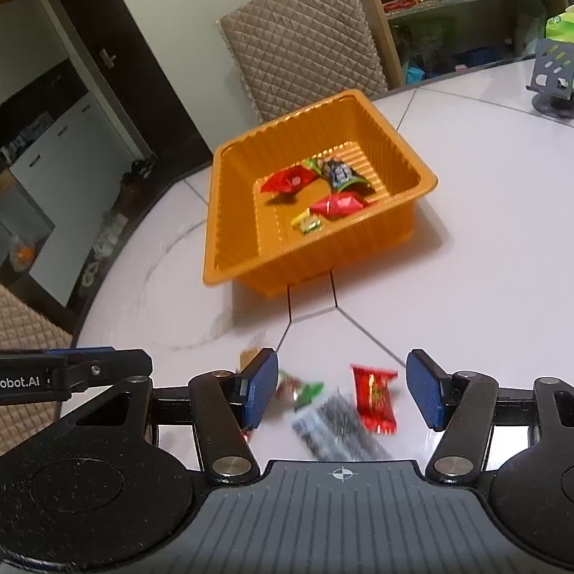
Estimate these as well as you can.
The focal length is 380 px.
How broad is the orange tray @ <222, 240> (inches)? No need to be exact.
approx. 9 inches

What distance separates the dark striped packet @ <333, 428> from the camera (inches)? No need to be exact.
approx. 9 inches

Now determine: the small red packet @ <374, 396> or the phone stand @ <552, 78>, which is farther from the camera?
the phone stand

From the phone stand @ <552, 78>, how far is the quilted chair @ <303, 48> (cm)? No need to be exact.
approx. 85 centimeters

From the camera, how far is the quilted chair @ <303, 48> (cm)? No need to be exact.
approx. 101 centimeters

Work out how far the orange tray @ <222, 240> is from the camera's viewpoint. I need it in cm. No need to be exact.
approx. 36 centimeters

